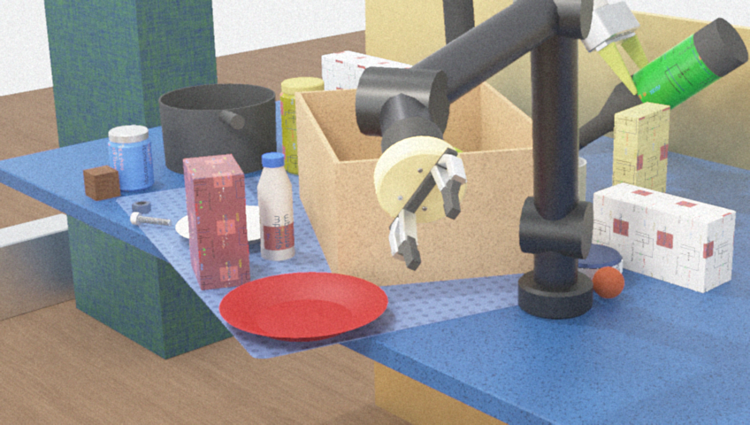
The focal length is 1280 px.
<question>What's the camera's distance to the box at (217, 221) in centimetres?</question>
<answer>Around 164 centimetres.</answer>
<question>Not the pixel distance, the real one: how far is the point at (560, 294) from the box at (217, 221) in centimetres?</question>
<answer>Around 45 centimetres.</answer>
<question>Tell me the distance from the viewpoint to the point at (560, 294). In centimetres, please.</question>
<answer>Around 153 centimetres.</answer>
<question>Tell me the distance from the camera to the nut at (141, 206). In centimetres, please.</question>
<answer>Around 196 centimetres.</answer>
